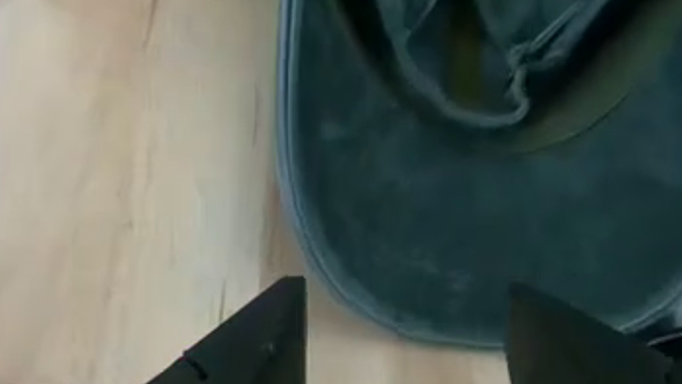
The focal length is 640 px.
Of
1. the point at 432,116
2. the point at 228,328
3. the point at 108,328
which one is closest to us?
the point at 228,328

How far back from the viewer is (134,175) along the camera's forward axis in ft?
0.67

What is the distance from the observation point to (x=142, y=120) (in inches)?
8.42

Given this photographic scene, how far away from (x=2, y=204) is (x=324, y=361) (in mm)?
108

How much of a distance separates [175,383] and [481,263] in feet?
0.57

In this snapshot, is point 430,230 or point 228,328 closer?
point 228,328

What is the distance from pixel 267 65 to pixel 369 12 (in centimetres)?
4.3

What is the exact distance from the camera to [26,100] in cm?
20.4

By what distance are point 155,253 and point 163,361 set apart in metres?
0.03

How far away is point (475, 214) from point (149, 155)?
11.6cm

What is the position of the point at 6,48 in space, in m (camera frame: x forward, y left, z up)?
(0.209, 0.109, 0.047)

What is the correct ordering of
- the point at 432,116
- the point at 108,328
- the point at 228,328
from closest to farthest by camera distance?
1. the point at 228,328
2. the point at 108,328
3. the point at 432,116

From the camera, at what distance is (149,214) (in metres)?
0.20

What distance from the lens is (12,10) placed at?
215mm

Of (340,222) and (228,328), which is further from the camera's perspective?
(340,222)

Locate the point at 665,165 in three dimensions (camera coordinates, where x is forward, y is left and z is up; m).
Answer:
(0.269, -0.140, 0.011)

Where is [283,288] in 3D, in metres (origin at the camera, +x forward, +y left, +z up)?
(0.101, 0.009, -0.015)

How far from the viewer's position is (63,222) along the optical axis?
7.59 inches

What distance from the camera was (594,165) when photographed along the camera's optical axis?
0.850 feet

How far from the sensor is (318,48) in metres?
0.21

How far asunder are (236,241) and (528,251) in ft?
0.36

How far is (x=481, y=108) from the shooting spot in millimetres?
242

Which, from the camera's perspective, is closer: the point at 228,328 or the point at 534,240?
the point at 228,328
